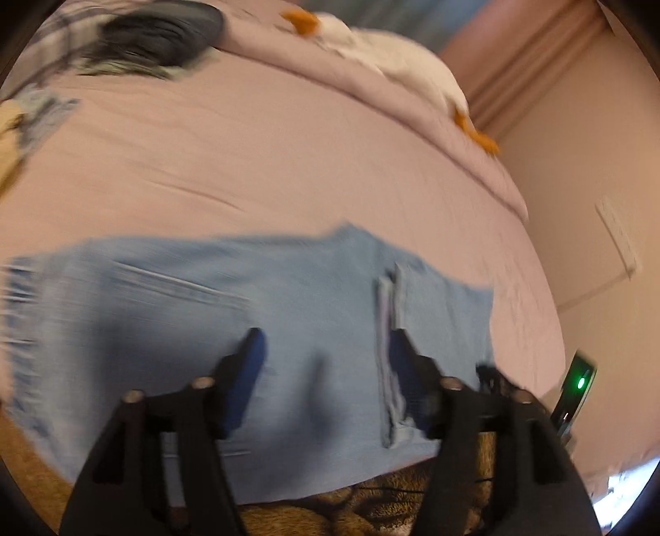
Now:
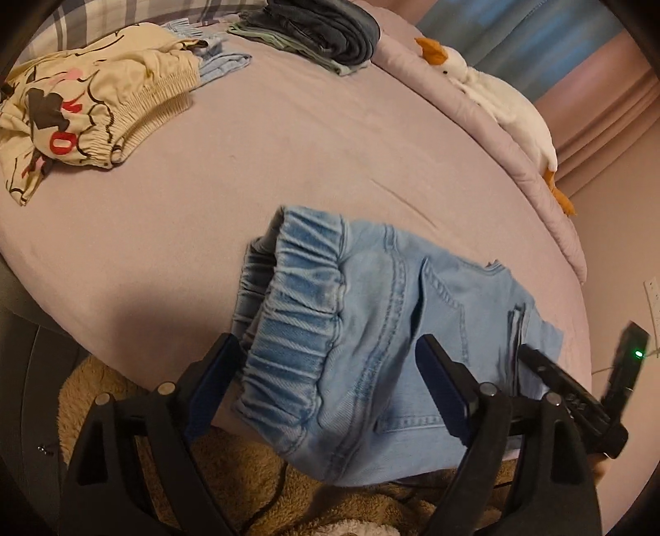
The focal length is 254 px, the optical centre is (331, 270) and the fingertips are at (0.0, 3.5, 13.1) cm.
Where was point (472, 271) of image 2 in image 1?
[275, 250]
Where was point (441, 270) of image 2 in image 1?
[181, 264]
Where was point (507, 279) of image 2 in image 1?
[365, 242]
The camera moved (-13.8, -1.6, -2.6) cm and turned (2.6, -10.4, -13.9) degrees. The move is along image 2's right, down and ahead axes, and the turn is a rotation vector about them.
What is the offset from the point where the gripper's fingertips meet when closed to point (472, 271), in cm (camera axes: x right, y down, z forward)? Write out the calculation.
Match in image 1: (275, 250)
Lens distortion: too large to triangulate
Depth by eye ≈ 21.0 cm
Right of the camera ≈ 13.1 cm
Down from the camera ≈ 0.1 cm
From the fingertips = (right, down, depth) - fingertips = (13.1, 0.1, 21.0) - (0.0, 3.5, 13.1) = (13.1, -3.4, 7.9) cm
Would the fingertips close on that exact spot? no
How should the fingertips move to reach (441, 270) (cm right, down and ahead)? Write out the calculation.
Match in image 1: (181, 264)
Lens distortion: too large to triangulate
Depth by eye ≈ 17.7 cm
Right of the camera ≈ 8.3 cm
Down from the camera ≈ 0.0 cm
From the fingertips = (right, down, depth) - fingertips = (8.3, 0.0, 17.7) - (0.0, 3.5, 13.1) = (8.3, -3.5, 4.6) cm
Would the fingertips close on that exact spot? no
